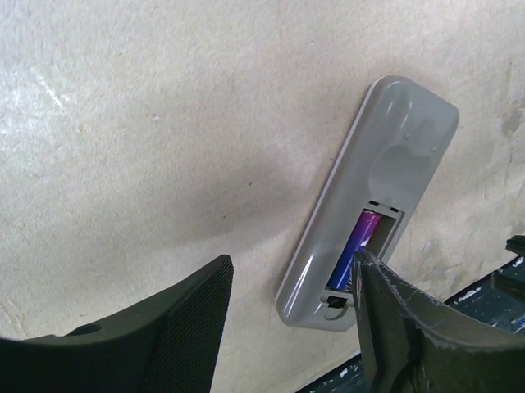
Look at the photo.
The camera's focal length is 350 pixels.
- does the gripper need to shift right to line up with the purple battery
- yes
- Tell me the along-axis distance from the gripper's tips to the purple battery. Measure in m.
- ~0.019 metres
